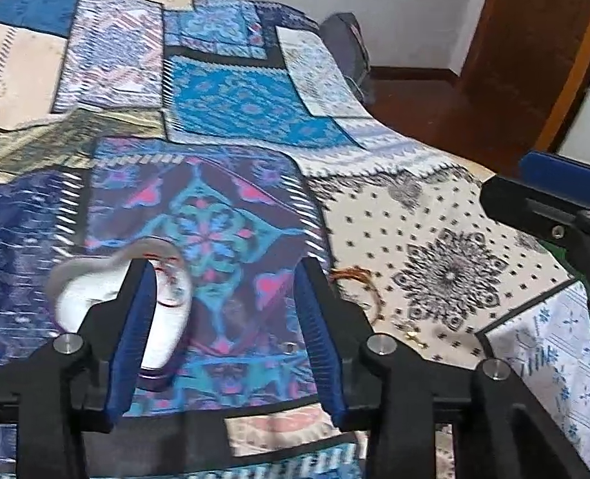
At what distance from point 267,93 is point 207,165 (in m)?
0.307

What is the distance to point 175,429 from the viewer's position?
20.6cm

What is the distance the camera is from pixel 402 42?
5.820 ft

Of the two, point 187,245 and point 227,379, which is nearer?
point 227,379

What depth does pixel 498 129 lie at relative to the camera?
71.72 inches

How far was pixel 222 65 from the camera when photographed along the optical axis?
605 mm

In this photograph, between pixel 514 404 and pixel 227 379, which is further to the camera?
pixel 227 379

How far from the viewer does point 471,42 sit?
1.850m

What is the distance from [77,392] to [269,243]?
245 mm

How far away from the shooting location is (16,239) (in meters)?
0.242

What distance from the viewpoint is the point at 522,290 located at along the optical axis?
0.966 feet

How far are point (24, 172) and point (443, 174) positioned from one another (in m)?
0.426

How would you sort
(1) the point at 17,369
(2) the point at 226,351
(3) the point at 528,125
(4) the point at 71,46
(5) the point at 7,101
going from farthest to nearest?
(3) the point at 528,125 → (4) the point at 71,46 → (5) the point at 7,101 → (2) the point at 226,351 → (1) the point at 17,369

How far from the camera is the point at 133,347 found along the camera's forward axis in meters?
0.090

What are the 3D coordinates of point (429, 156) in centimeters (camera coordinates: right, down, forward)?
(17.1, -9.8, 47.1)

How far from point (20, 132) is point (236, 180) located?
1.006 ft

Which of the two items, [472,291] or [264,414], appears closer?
[264,414]

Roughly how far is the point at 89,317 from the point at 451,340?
0.279 meters

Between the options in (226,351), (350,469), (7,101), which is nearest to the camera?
(350,469)

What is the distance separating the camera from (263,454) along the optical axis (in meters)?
0.212

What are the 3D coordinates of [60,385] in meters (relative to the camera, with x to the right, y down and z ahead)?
(-0.043, 0.030, 0.063)

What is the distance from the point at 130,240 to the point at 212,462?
17.1cm

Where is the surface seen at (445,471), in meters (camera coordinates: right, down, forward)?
(0.106, 0.159, 0.220)
